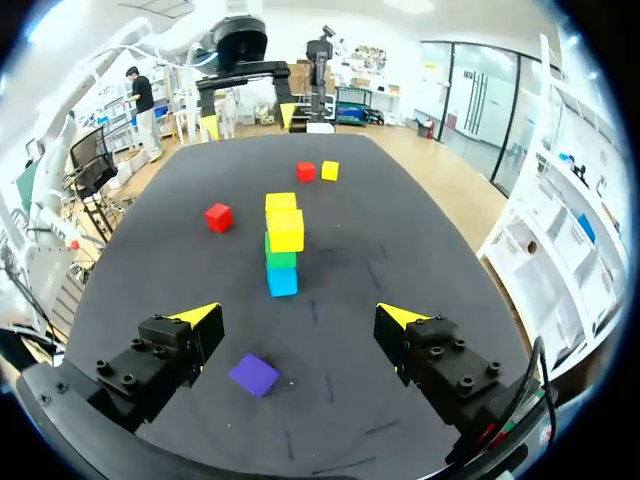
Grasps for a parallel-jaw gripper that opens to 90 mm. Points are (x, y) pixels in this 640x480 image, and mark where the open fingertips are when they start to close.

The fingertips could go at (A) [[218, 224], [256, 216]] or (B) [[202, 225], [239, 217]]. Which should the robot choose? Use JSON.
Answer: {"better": "B", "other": "finger_hits_object"}

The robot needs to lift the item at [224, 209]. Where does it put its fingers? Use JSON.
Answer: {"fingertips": [[206, 232], [235, 212]]}

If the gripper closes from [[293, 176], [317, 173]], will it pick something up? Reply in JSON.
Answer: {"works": true}

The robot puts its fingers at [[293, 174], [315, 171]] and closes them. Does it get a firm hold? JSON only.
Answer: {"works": true}

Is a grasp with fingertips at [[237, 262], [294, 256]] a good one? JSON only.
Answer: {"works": false, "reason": "finger_hits_object"}

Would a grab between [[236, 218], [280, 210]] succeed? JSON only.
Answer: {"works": false, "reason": "slips"}

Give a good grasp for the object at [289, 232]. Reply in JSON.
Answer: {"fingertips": [[258, 235], [310, 230]]}

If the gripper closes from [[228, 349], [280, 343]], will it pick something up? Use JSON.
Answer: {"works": false, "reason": "slips"}

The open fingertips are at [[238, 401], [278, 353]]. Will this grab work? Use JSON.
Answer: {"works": true}

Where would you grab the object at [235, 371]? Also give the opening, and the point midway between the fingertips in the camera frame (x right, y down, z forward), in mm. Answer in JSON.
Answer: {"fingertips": [[236, 360], [283, 394]], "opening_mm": 56, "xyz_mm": [-45, 134, 158]}

